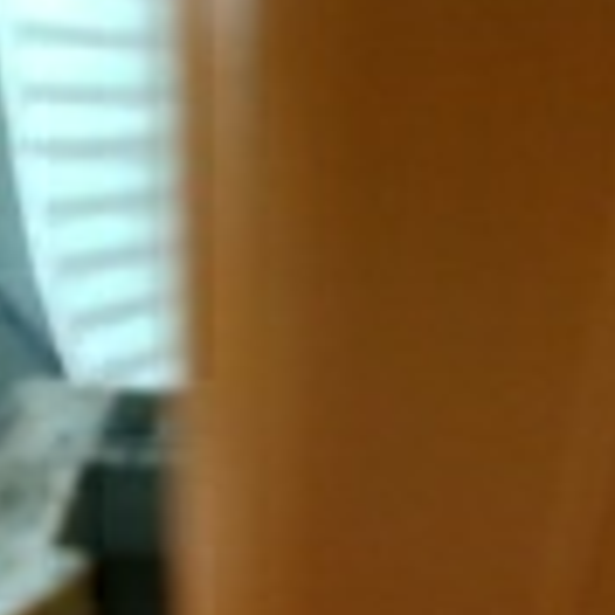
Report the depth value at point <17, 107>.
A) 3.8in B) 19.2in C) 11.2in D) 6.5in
D) 6.5in
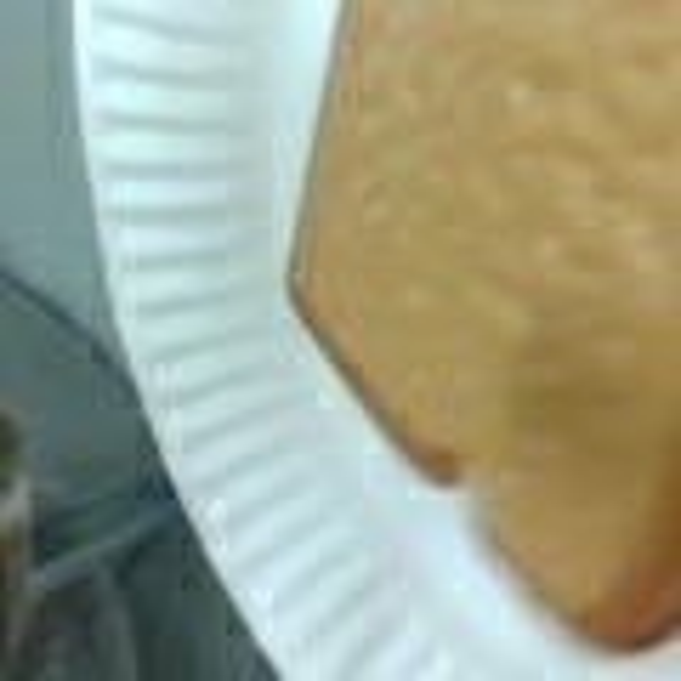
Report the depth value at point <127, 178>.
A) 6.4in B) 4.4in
A) 6.4in
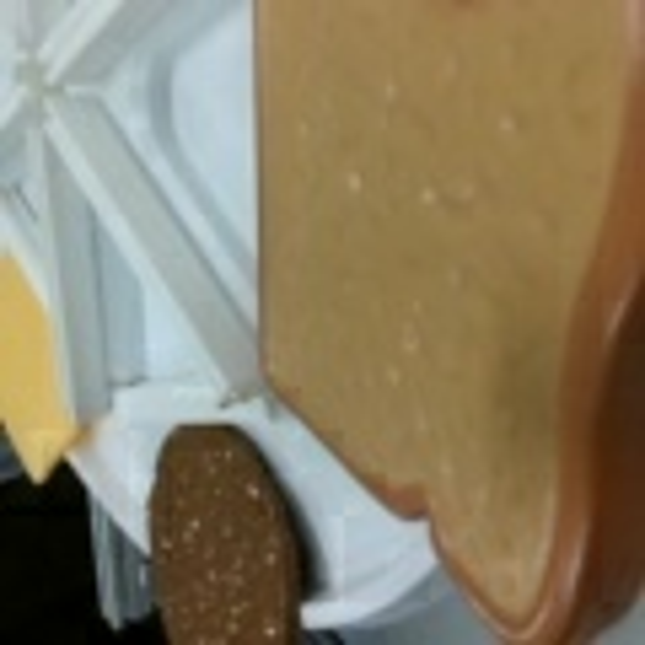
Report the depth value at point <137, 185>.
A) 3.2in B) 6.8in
B) 6.8in
